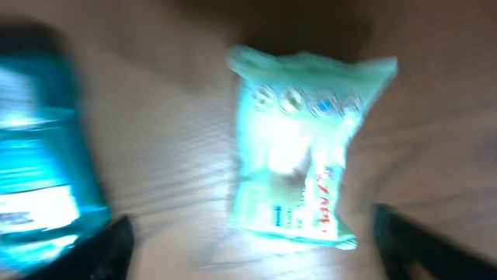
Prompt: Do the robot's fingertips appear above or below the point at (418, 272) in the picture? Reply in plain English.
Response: The robot's fingertips appear above the point at (418, 272) in the picture.

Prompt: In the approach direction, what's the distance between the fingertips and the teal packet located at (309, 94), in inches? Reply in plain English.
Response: The remaining forward travel before the fingers are even with the teal packet located at (309, 94) is 2.1 in.

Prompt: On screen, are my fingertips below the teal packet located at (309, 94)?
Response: Yes.

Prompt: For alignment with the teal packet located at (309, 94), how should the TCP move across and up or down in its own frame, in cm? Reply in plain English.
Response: The in-plane displacement from the gripper axis to the teal packet located at (309, 94) amounts to 3.2 cm to the right and 3.9 cm up.

